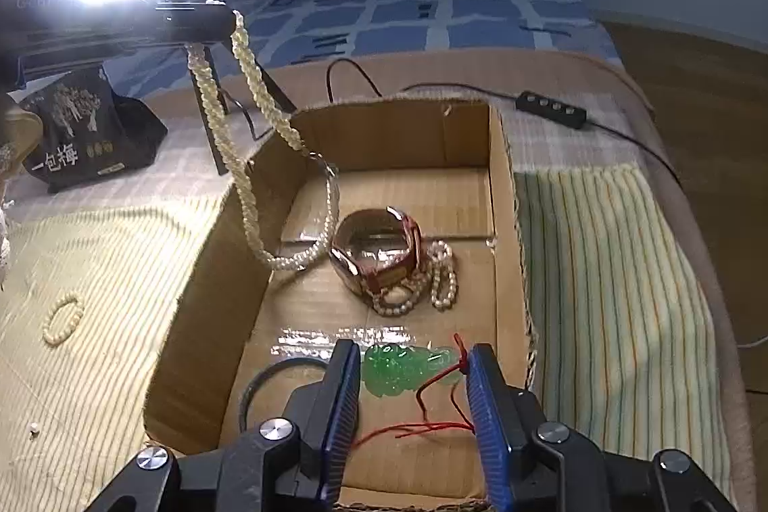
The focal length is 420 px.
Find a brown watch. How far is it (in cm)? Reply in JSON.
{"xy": [376, 250], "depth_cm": 28.0}
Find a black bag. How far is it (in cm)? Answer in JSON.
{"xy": [99, 134], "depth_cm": 38.1}
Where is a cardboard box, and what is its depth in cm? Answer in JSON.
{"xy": [433, 159], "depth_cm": 32.5}
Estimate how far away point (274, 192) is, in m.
0.302
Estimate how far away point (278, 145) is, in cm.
30.2
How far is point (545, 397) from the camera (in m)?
0.204
